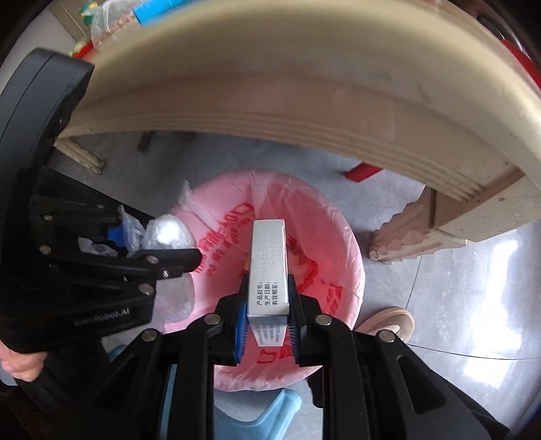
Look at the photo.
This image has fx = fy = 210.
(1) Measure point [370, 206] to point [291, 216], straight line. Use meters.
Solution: ~0.289 m.
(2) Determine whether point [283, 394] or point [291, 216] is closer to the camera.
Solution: Point [291, 216].
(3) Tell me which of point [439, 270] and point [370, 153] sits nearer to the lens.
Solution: Point [370, 153].
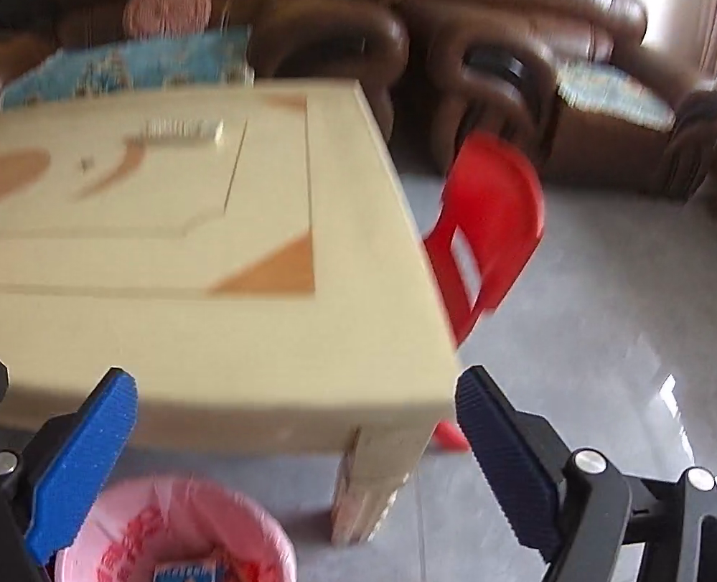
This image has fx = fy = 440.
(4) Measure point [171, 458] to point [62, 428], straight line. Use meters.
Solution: ~0.749 m.
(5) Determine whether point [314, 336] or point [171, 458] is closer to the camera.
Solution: Point [314, 336].
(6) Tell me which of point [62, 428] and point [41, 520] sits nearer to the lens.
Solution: Point [41, 520].
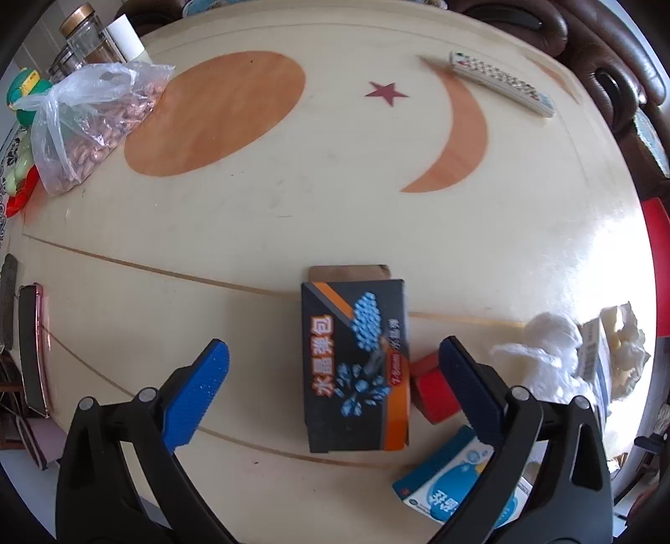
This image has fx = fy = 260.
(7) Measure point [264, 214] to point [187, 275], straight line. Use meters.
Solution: ~0.068 m.
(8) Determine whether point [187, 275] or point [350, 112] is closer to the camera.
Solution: Point [187, 275].
